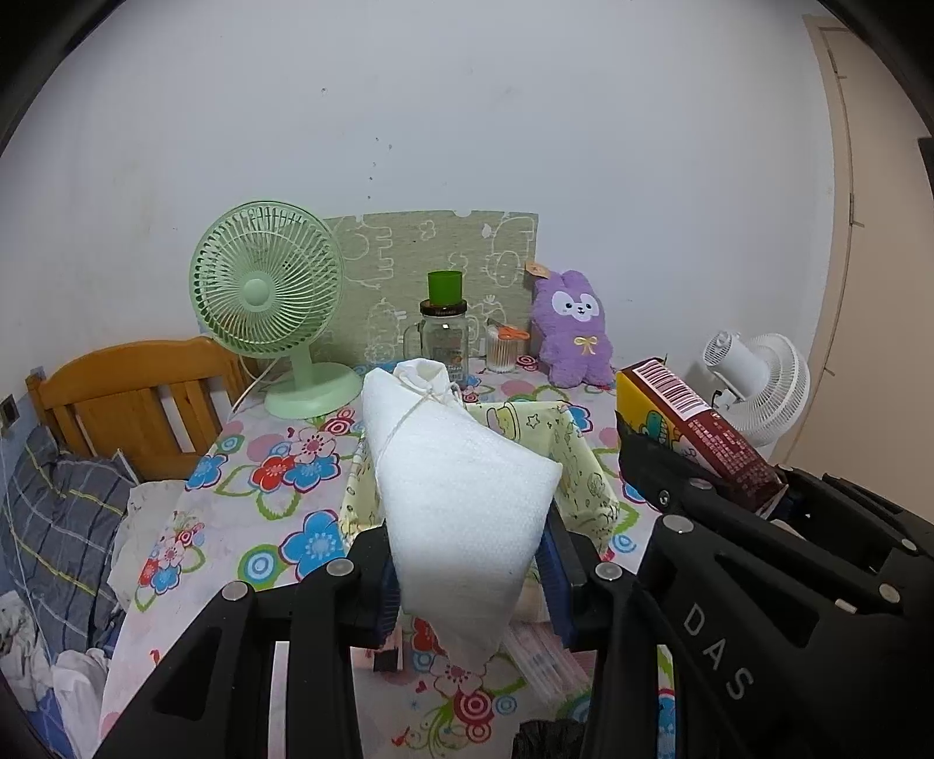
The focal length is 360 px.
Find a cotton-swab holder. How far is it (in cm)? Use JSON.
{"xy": [503, 347], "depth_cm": 61.8}
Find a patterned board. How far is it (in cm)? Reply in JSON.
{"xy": [431, 257], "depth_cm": 60.2}
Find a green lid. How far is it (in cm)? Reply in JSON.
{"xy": [446, 289], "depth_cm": 50.7}
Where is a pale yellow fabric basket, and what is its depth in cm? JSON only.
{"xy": [590, 466], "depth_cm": 27.7}
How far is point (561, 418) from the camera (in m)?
0.345
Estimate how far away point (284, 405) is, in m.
0.511
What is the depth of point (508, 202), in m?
0.568
